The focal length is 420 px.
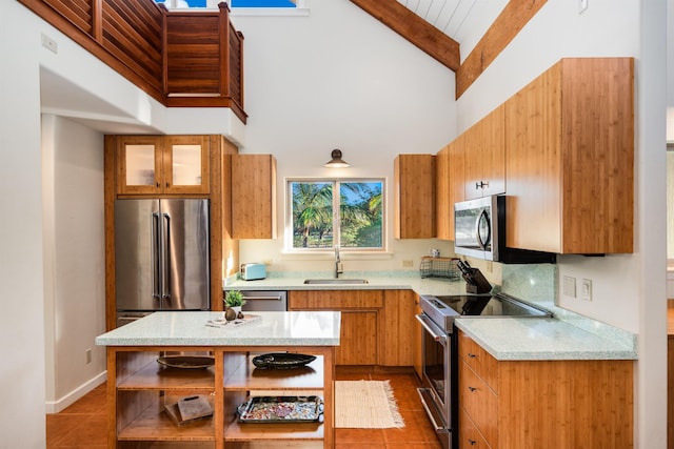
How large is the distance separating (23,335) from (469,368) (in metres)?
2.36

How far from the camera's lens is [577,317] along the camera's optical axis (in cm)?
233

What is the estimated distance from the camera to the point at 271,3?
15.4ft

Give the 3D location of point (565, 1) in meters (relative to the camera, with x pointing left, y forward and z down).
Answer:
(-1.32, 2.45, -1.29)

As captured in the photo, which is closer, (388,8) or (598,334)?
(598,334)

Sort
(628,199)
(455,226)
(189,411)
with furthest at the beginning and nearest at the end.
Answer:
(455,226) > (189,411) > (628,199)

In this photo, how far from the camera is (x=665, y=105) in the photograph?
1857mm

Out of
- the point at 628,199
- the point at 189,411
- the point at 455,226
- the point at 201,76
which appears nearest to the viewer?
the point at 628,199

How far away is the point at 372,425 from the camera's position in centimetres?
311

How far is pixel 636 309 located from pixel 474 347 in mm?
778

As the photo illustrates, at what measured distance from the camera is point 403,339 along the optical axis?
4.07 metres

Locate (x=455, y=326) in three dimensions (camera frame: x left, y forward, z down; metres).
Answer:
(-0.73, 2.60, 0.63)

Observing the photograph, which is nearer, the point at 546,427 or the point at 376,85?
the point at 546,427

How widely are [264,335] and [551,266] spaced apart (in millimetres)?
1748

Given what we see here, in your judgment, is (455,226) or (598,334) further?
(455,226)

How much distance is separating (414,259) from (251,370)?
8.96 ft

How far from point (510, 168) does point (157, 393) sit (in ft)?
8.07

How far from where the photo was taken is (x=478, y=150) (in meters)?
2.91

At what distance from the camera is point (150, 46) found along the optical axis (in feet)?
12.0

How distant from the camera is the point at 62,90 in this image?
2.73 metres

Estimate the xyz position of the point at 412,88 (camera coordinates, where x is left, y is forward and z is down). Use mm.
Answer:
(-838, 4707, -1513)

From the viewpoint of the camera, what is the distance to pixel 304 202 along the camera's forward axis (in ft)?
15.8

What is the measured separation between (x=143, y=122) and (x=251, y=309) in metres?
1.94
